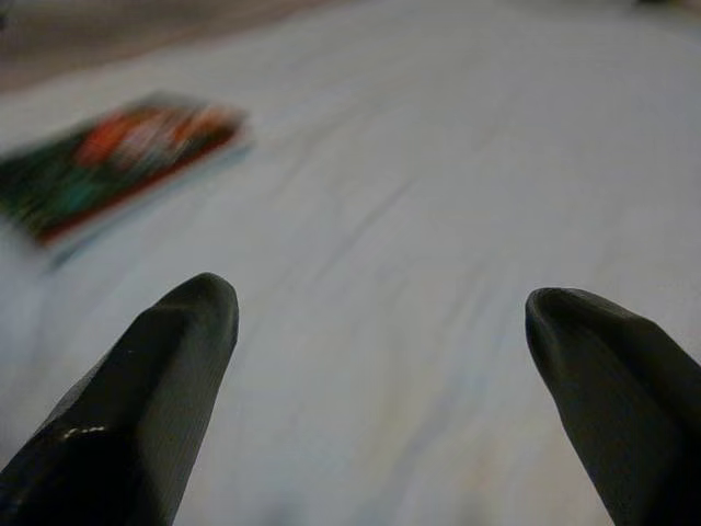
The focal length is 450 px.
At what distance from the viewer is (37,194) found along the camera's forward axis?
350 mm

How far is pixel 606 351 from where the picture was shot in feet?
0.237

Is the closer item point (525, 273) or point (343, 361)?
point (343, 361)

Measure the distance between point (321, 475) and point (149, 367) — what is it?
16.9 cm

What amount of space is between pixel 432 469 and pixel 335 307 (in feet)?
0.360

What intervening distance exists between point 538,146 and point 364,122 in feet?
0.605

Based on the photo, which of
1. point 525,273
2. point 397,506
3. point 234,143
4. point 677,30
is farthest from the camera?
point 677,30

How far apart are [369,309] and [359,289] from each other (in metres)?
0.018

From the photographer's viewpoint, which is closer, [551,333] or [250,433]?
[551,333]

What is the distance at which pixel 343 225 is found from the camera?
34.4cm

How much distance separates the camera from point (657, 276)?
1.043ft

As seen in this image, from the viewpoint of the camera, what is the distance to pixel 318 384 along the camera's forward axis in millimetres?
241

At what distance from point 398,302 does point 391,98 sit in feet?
1.117

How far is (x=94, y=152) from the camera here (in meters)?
0.395

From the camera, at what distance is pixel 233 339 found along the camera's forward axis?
106mm

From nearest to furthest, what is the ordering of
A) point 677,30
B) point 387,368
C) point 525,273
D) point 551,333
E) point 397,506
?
point 551,333, point 397,506, point 387,368, point 525,273, point 677,30

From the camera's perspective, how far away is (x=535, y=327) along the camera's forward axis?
3.87 inches

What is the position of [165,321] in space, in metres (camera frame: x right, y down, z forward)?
(-0.031, 0.010, 0.074)

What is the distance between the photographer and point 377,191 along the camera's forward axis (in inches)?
15.06

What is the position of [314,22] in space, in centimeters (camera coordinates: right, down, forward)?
(-6.7, -45.2, 84.1)

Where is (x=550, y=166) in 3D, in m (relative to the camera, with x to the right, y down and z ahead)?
(0.194, -0.092, 0.431)

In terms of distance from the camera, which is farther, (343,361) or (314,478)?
(343,361)

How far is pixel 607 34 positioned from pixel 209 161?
80.1cm
